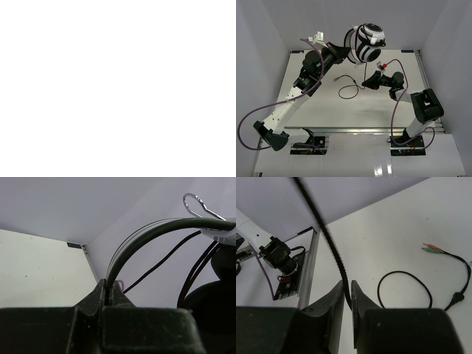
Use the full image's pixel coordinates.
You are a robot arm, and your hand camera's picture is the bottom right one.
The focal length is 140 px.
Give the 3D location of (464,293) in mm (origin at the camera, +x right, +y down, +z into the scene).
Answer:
(216, 51, 278)

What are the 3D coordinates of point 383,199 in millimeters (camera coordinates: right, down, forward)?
(140, -326, 688)

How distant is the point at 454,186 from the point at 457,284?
17.19 inches

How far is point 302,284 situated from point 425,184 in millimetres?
662

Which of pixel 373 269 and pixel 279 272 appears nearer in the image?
pixel 373 269

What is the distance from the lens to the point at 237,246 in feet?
3.973

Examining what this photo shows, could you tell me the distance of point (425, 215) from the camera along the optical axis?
18.95 inches

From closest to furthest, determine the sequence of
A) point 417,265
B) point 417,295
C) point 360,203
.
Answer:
1. point 417,295
2. point 417,265
3. point 360,203

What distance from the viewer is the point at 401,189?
695 mm

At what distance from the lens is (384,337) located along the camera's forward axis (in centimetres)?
3.0

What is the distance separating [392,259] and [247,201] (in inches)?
28.36

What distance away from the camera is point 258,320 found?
1.25 inches

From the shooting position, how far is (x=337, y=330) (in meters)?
0.099

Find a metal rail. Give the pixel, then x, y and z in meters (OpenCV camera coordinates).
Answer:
[307, 276], at (-0.171, 0.033, 0.531)

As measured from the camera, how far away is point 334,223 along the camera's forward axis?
0.725m

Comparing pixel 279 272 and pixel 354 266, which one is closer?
pixel 354 266

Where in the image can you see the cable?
(332, 247)

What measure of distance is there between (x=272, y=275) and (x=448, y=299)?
64.3cm

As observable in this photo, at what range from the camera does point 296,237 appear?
0.788m
